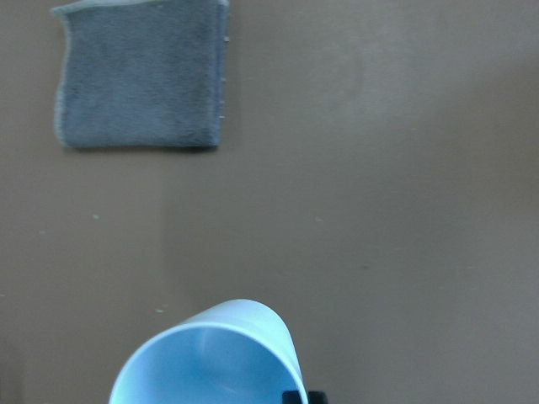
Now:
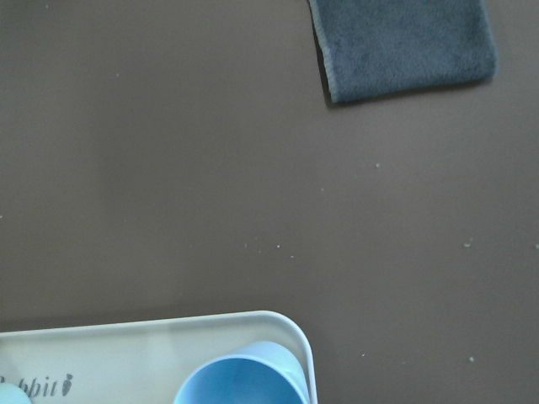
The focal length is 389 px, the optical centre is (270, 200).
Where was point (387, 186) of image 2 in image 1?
[99, 238]
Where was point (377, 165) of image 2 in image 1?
[94, 216]
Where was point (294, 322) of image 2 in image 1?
out of view
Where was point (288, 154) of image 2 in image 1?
[18, 191]
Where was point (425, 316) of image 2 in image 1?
[104, 372]
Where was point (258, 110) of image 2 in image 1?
[1, 143]
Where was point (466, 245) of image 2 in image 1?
[156, 308]
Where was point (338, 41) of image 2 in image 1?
[76, 87]
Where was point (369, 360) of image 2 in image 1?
out of view
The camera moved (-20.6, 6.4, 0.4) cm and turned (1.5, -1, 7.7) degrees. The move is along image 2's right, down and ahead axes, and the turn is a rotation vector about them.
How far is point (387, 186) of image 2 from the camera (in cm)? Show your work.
Same point in image 1: (99, 238)
Lens distortion: small
Corrected for the turn = (99, 238) rotated by (-1.5, 1, -7.7) degrees = (114, 270)
Shift in x = 114 - 387 = -273 px
Pixels from centre = 114 - 270 = -156 px
Depth = (focal length × move right - pixels from centre × move ahead) / shift = (389 × (-20.6) - (-156) × 0.4) / (-273) = (-8013.4 - (-62.4)) / (-273) = -7951 / (-273) = 29.1 cm
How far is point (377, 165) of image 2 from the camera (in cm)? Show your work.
Same point in image 1: (94, 216)
Lens distortion: small
Corrected for the turn = (94, 216) rotated by (-1.5, 1, -7.7) degrees = (106, 249)
Shift in x = 106 - 377 = -271 px
Pixels from centre = 106 - 270 = -164 px
Depth = (focal length × move right - pixels from centre × move ahead) / shift = (389 × (-20.6) - (-164) × 0.4) / (-271) = (-8013.4 - (-65.6)) / (-271) = -7947.8 / (-271) = 29.3 cm
